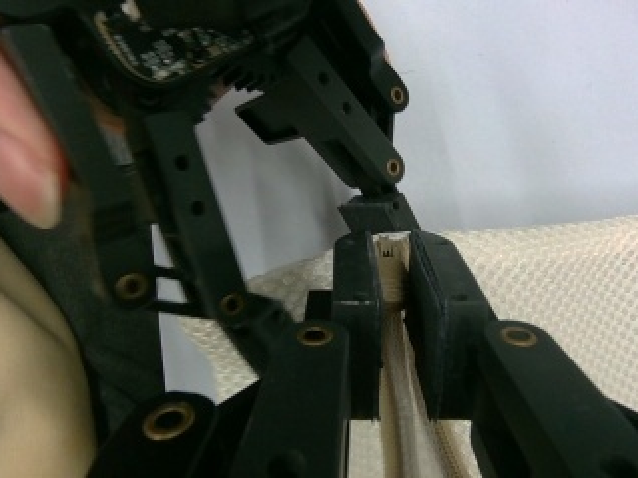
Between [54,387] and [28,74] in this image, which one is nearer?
[28,74]

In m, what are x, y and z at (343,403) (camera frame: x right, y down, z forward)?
(0.003, 0.022, 0.057)

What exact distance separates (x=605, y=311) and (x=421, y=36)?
151mm

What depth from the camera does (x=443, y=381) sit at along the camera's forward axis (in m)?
0.075

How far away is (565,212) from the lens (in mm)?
182

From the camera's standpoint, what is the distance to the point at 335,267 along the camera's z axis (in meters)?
0.087

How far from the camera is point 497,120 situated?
0.195 meters

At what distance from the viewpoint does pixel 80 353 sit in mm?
248

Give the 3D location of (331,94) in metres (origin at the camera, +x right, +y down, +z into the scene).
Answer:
(0.004, -0.044, 0.133)

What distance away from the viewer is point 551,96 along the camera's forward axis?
0.645 ft

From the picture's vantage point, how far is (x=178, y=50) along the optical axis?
0.325 feet

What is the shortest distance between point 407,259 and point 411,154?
102mm

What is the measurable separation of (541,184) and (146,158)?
16.1 cm

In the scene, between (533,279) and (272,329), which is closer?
(272,329)

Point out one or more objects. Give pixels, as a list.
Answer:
- beige zipper strip (389, 399)

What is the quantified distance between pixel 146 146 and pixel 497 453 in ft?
0.308

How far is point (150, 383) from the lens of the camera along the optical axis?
0.858 ft

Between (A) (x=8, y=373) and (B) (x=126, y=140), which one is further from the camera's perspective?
(A) (x=8, y=373)
